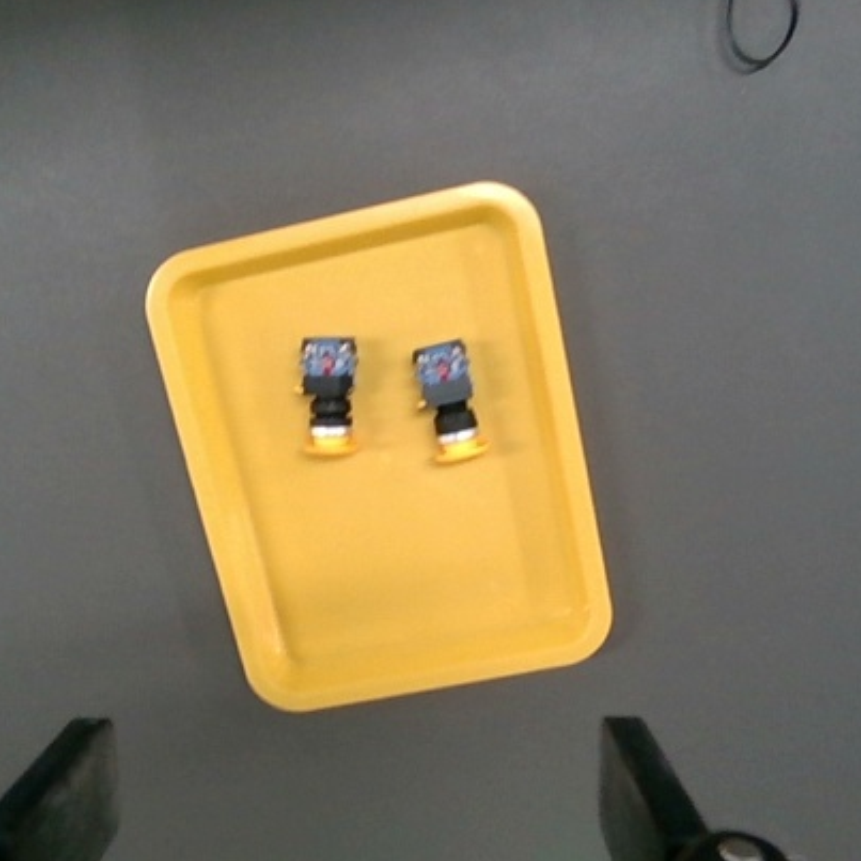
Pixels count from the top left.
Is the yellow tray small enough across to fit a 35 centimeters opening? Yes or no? Yes.
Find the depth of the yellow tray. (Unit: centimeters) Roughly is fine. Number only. 61
